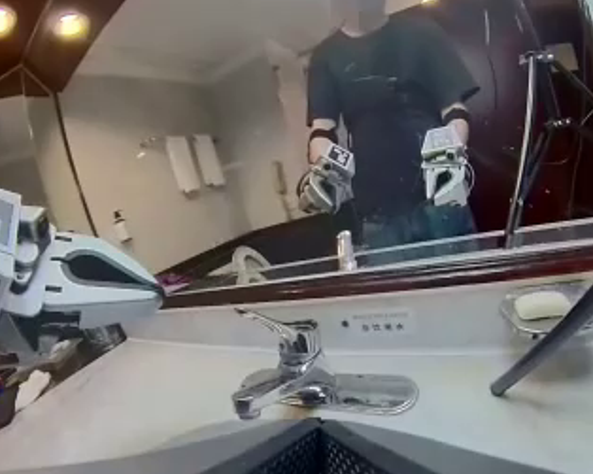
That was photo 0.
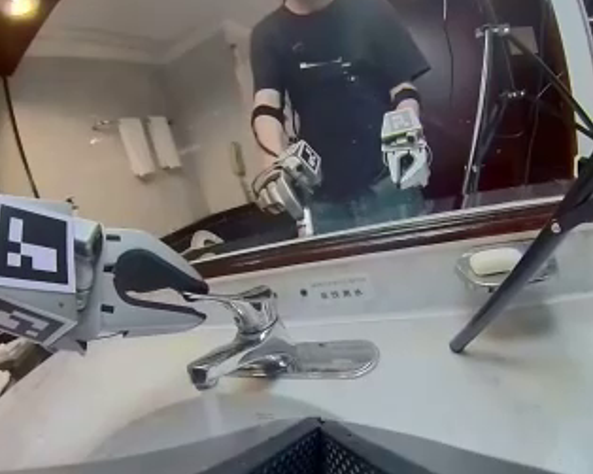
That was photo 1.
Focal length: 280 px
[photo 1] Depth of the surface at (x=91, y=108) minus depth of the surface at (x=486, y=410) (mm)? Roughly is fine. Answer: It's 1244 millimeters deeper.
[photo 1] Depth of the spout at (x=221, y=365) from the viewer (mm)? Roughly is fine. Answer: The spout at (x=221, y=365) sits about 256 millimeters away.
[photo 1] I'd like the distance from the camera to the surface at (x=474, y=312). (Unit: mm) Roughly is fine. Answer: It's 320 millimeters away.
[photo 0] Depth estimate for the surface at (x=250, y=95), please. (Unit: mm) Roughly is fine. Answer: Looks like 1974 millimeters.
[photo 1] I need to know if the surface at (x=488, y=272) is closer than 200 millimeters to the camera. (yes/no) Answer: No.
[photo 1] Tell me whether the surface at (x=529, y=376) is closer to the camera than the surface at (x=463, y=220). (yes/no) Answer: Yes.
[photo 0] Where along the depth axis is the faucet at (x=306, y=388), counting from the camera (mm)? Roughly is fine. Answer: 318 millimeters.
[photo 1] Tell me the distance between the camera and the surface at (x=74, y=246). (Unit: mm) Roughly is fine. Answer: That's 191 millimeters.
